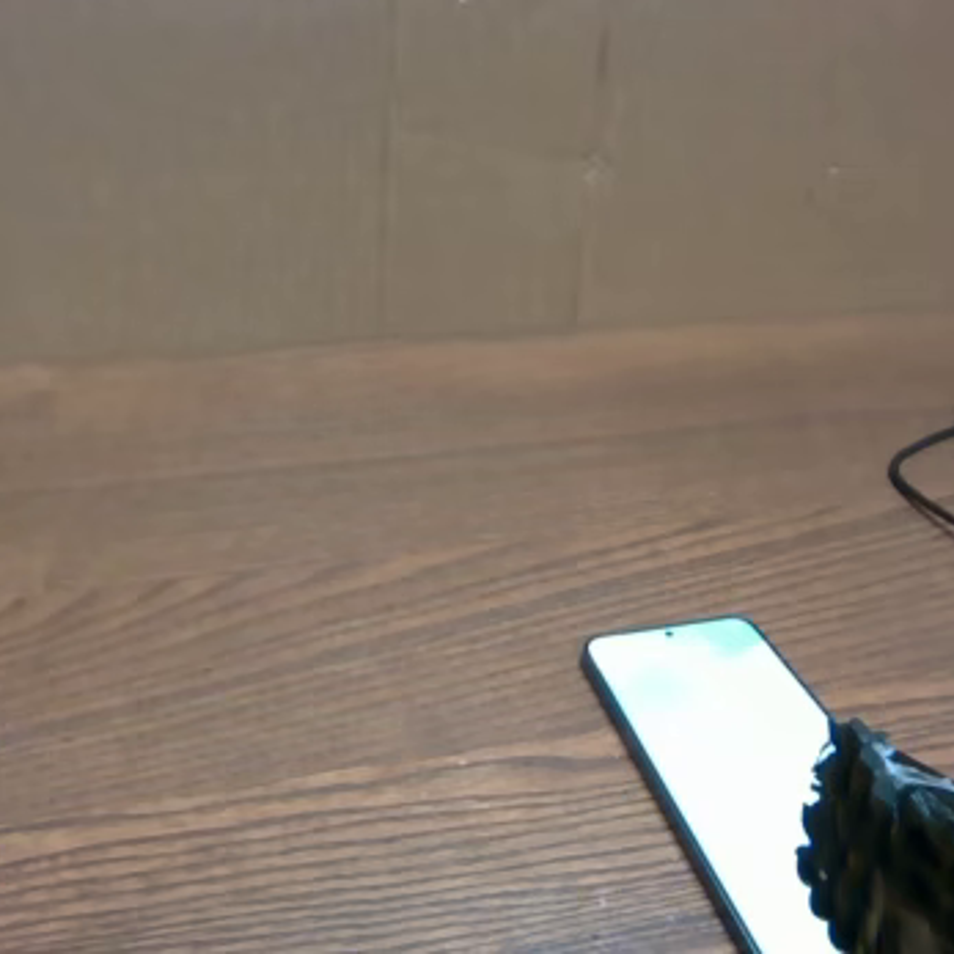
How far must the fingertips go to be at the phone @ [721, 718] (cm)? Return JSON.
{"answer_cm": 26}

